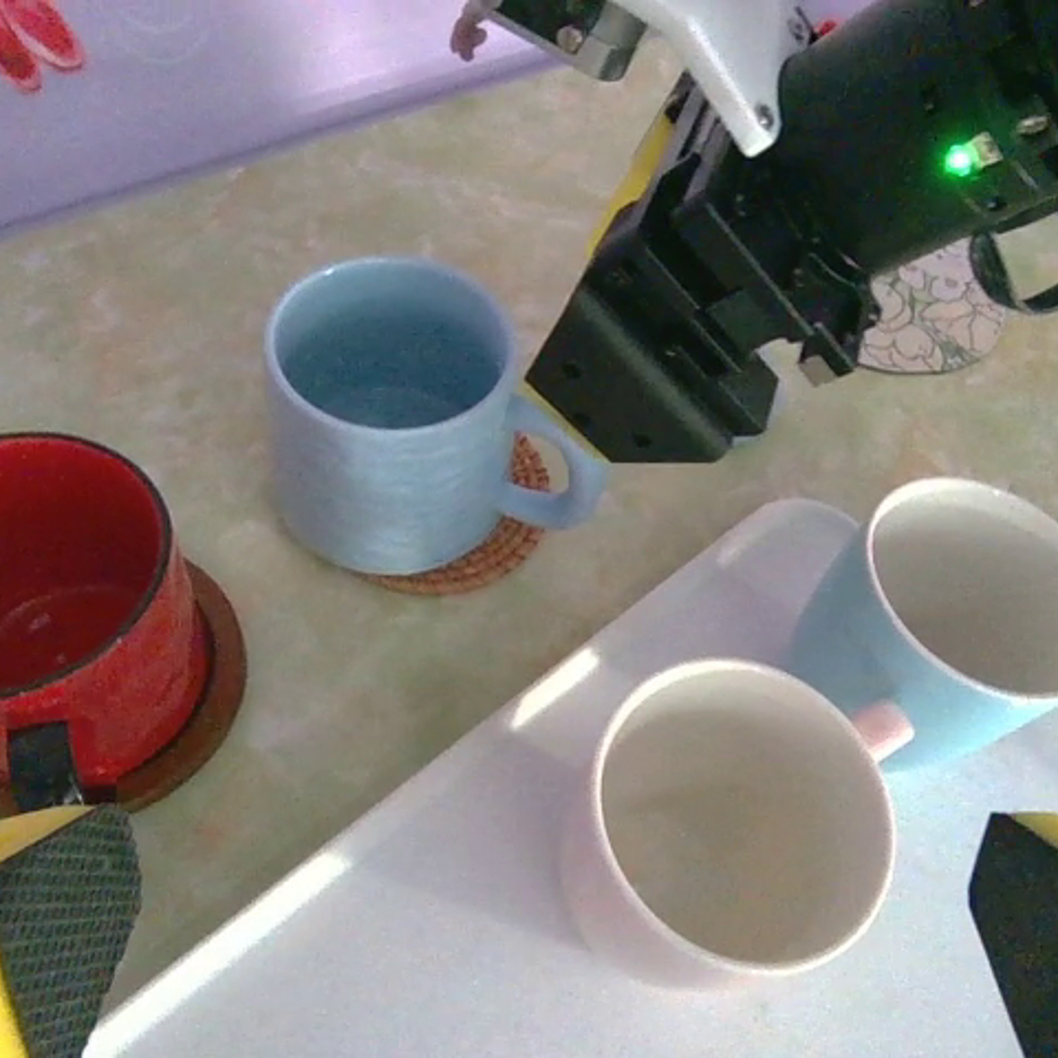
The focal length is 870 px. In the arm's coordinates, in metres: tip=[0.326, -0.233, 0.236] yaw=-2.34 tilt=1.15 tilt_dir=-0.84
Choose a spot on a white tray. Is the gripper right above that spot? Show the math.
White tray: pixel (386, 929)
Spot straight below the gripper: (448, 1031)
Error right in the image: about -0.024 m
Error up in the image: about 0.029 m
Image right, in the arm's axes = (cos(yaw), sin(yaw)) = (cos(-2.34), sin(-2.34)) = (-0.696, -0.718)
Image up, in the arm's axes = (-sin(yaw), cos(yaw)) = (0.718, -0.696)
Move = error right * image right + error up * image up = -0.024 * (-0.696, -0.718) + 0.029 * (0.718, -0.696) = (0.038, -0.003) m
Goal = tip + move = (0.326, -0.233) + (0.038, -0.003) = (0.364, -0.236) m
Length of the move = sqrt(0.038^2 + (-0.003)^2) = 0.038 m
Lined up (within 0.02 m)? 0.038 >= 0.02, so no
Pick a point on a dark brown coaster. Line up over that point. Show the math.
Dark brown coaster: pixel (212, 684)
Spot straight below the gripper: (448, 1031)
Error right in the image: about -0.094 m
Error up in the image: about 0.106 m
Image right, in the arm's axes = (cos(yaw), sin(yaw)) = (cos(-2.34), sin(-2.34)) = (-0.696, -0.718)
Image up, in the arm's axes = (-sin(yaw), cos(yaw)) = (0.718, -0.696)
Move = error right * image right + error up * image up = -0.094 * (-0.696, -0.718) + 0.106 * (0.718, -0.696) = (0.142, -0.006) m
Goal = tip + move = (0.326, -0.233) + (0.142, -0.006) = (0.468, -0.239) m
Length of the move = sqrt(0.142^2 + (-0.006)^2) = 0.142 m
Lined up before moving (within 0.02 m)? 0.142 >= 0.02, so no
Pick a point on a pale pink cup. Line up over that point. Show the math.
Pale pink cup: pixel (739, 816)
Spot straight below the gripper: (448, 1031)
Error right in the image: about 0.089 m
Error up in the image: about 0.061 m
Image right, in the arm's axes = (cos(yaw), sin(yaw)) = (cos(-2.34), sin(-2.34)) = (-0.696, -0.718)
Image up, in the arm's axes = (-sin(yaw), cos(yaw)) = (0.718, -0.696)
Move = error right * image right + error up * image up = 0.089 * (-0.696, -0.718) + 0.061 * (0.718, -0.696) = (-0.018, -0.106) m
Goal = tip + move = (0.326, -0.233) + (-0.018, -0.106) = (0.308, -0.339) m
Length of the move = sqrt((-0.018)^2 + (-0.106)^2) = 0.108 m
Lined up before moving (within 0.02 m)? 0.108 >= 0.02, so no
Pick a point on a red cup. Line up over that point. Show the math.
Red cup: pixel (20, 587)
Spot straight below the gripper: (448, 1031)
Error right in the image: about -0.163 m
Error up in the image: about 0.129 m
Image right, in the arm's axes = (cos(yaw), sin(yaw)) = (cos(-2.34), sin(-2.34)) = (-0.696, -0.718)
Image up, in the arm's axes = (-sin(yaw), cos(yaw)) = (0.718, -0.696)
Move = error right * image right + error up * image up = -0.163 * (-0.696, -0.718) + 0.129 * (0.718, -0.696) = (0.206, 0.027) m
Goal = tip + move = (0.326, -0.233) + (0.206, 0.027) = (0.532, -0.206) m
Length of the move = sqrt(0.206^2 + 0.027^2) = 0.208 m
Lined up before moving (within 0.02 m)? 0.208 >= 0.02, so no
